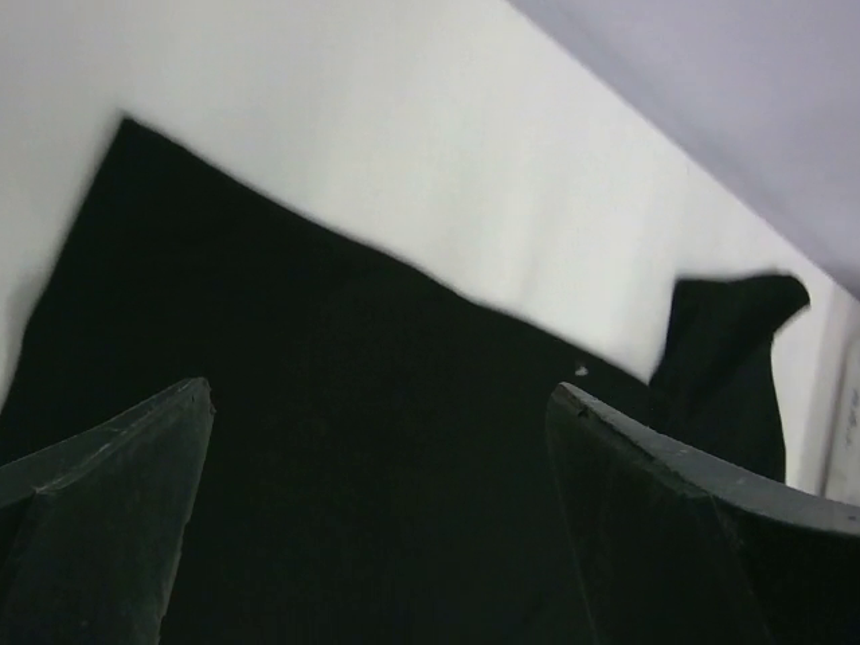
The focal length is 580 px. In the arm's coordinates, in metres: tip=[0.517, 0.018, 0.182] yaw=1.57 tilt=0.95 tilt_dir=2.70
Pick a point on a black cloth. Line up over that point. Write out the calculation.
Black cloth: at (358, 336)
Going straight down, the gripper lands at: (206, 351)
Error right in the image ≈ 0.085 m
Error up in the image ≈ 0.005 m
Image right, in the arm's axes = (cos(yaw), sin(yaw)) = (cos(1.57), sin(1.57)) = (0.001, 1.000)
Image up, in the arm's axes = (-sin(yaw), cos(yaw)) = (-1.000, 0.001)
Move = error right × image right + error up × image up = 0.085 × (0.001, 1.000) + 0.005 × (-1.000, 0.001) = (-0.005, 0.085) m
Goal = tip + move = (0.517, 0.018) + (-0.005, 0.085) = (0.512, 0.103) m
Length of the move = √((-0.005)² + 0.085²) = 0.085 m
Already lined up (within 0.02 m)? 0.085 ≥ 0.02, so no
